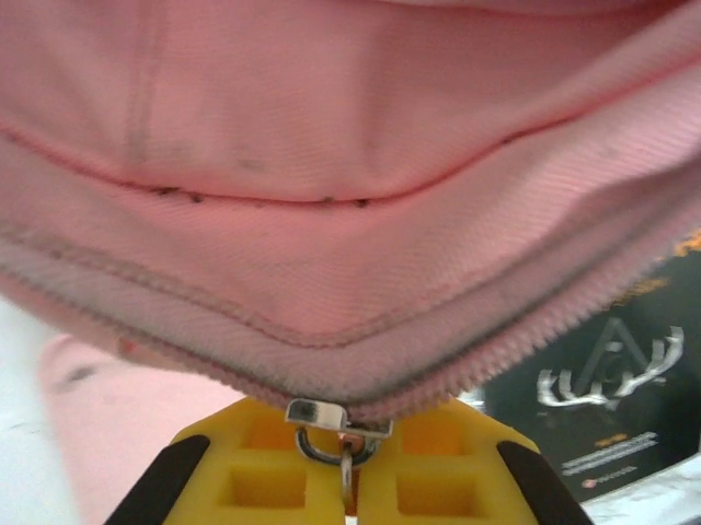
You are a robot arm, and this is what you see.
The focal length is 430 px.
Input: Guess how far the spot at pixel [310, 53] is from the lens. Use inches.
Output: About 5 in from the camera.
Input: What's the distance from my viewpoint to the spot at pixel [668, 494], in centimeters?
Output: Approximately 31 cm.
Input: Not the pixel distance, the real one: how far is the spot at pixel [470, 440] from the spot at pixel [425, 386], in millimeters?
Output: They're about 12 mm apart.
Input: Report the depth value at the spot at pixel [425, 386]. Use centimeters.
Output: The spot at pixel [425, 386] sits about 7 cm away.
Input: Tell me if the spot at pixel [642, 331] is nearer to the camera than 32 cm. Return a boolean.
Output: true
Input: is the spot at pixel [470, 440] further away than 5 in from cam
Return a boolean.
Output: false
